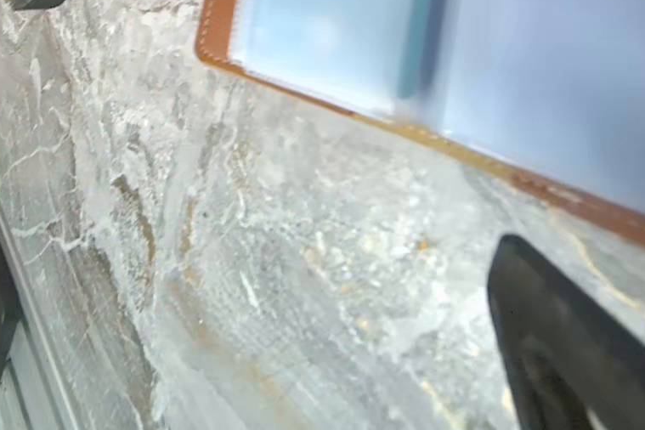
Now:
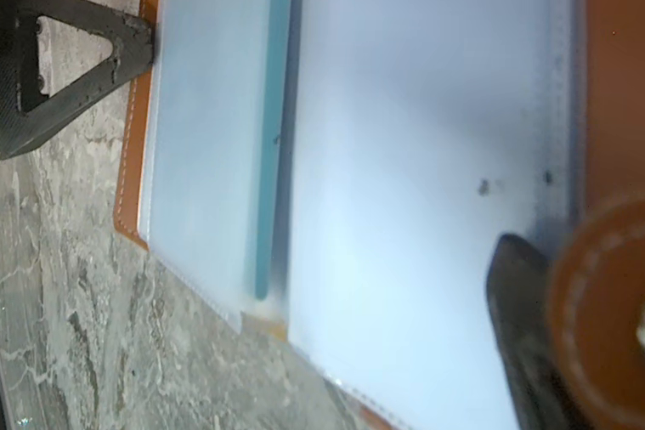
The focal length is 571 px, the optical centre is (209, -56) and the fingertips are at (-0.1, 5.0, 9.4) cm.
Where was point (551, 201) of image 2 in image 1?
out of view
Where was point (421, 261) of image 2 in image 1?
[621, 35]
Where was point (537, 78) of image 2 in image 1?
out of view
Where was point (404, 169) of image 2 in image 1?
out of view
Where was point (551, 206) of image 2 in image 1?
out of view
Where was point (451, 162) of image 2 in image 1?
out of view
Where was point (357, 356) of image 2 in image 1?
[527, 132]
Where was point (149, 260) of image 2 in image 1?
[231, 107]
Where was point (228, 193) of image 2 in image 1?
[367, 5]
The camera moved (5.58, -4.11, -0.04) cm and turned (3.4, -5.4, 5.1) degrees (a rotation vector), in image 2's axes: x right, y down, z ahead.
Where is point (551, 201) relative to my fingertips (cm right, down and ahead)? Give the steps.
Same point in image 1: out of view, so can't triangulate
Estimated depth: about 9.0 cm
Right of the camera: about 5.5 cm
Down from the camera: about 3.8 cm
Offset = (right, down, depth) - fingertips = (5.5, 3.8, 9.0) - (-0.1, 5.0, 9.4) = (5.6, -1.2, -0.4) cm
Between the fingers? no
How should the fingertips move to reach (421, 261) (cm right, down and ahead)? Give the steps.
Same point in image 1: (621, 35)
Lens distortion: small
With the camera's turn undone = (621, 35) rotated by (-3.4, 5.4, -5.1) degrees = (723, 36)
Parallax in x = 723 - 421 = 302 px
Pixels from centre = 723 - 209 = 514 px
Depth = (focal length * move right - pixels from centre * move ahead) / parallax = (571 * 5.58 - 514 * (-0.04)) / 302 = (3186.18 - (-20.56)) / 302 = 3206.74 / 302 = 10.6 cm
Right of the camera: about 4.0 cm
Down from the camera: about 5.5 cm
Offset = (right, down, depth) - fingertips = (4.0, 5.5, 10.6) - (-0.1, 5.0, 9.4) = (4.1, 0.5, 1.2) cm
Between the fingers? maybe
